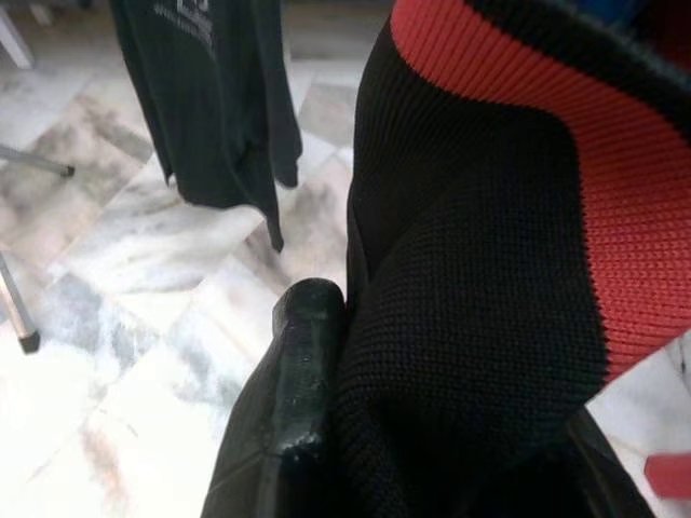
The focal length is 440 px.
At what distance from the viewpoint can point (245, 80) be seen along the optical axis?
0.50 metres

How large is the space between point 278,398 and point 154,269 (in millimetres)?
952

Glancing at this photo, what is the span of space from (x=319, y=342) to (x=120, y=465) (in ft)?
2.70

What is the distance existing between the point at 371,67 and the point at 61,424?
90.6cm

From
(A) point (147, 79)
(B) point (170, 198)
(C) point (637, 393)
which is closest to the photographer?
(A) point (147, 79)

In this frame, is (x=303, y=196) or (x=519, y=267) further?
(x=303, y=196)

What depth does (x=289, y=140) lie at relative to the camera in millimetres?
511

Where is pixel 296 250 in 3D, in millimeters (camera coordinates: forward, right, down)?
(961, -119, -22)

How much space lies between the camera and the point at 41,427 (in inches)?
29.35

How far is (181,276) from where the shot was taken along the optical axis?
0.91 metres

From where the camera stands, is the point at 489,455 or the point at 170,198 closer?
the point at 489,455

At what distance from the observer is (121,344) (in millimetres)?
830

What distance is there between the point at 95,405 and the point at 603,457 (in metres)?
0.89

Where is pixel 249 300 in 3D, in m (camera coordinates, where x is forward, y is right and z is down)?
(0.891, -0.205, 0.081)

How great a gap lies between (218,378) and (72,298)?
1.168ft

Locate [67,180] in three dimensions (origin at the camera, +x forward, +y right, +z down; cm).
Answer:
(104.4, -68.4, -19.4)

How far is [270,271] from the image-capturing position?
92.9 cm

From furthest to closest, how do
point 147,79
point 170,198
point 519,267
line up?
point 170,198, point 147,79, point 519,267

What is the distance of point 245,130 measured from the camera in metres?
0.55

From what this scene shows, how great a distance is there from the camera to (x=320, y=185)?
1.07 m

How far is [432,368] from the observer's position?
5.2cm

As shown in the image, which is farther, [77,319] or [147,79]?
[77,319]

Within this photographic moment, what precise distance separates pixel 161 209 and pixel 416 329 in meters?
1.06
